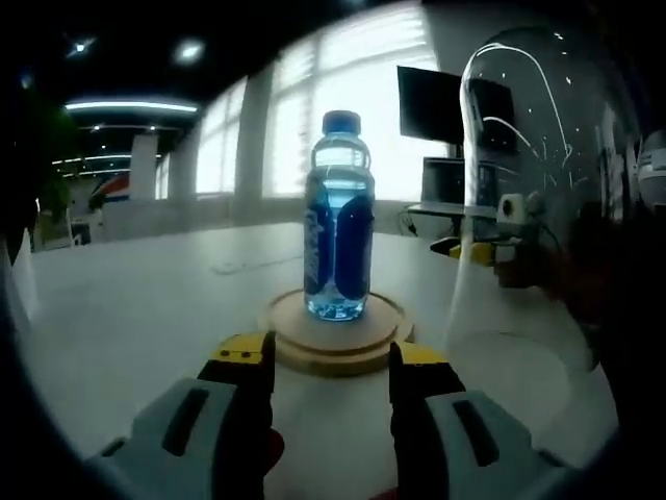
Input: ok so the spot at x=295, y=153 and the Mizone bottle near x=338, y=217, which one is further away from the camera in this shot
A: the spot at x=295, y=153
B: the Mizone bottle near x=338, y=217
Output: A: the spot at x=295, y=153
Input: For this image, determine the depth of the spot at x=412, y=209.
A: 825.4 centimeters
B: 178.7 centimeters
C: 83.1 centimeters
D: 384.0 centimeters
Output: C: 83.1 centimeters
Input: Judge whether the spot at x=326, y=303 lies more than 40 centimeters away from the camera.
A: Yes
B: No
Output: B: No
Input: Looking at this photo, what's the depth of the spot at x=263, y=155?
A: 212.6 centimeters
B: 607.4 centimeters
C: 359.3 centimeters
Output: A: 212.6 centimeters
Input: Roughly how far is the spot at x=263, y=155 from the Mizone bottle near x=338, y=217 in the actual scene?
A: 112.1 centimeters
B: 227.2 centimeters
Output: B: 227.2 centimeters
